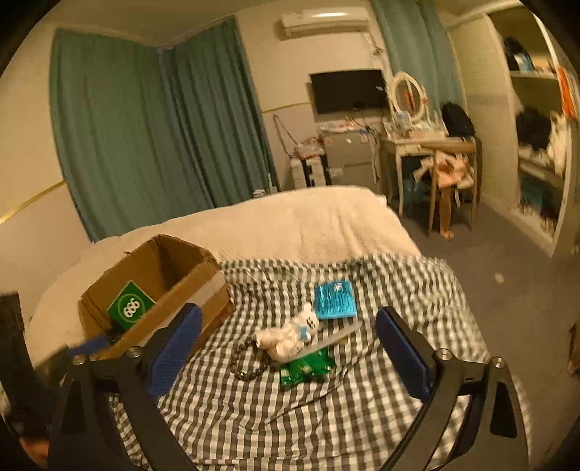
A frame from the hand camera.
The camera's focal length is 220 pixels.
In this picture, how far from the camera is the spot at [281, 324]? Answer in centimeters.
39.3 centimeters.
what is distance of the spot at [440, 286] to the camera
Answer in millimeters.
It's about 345 millimeters away.
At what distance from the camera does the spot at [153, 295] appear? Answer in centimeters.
Its depth is about 47.6 centimeters.
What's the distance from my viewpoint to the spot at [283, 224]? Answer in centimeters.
59.7 centimeters.
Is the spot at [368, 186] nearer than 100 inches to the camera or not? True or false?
true
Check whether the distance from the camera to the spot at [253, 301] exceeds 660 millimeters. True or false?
false
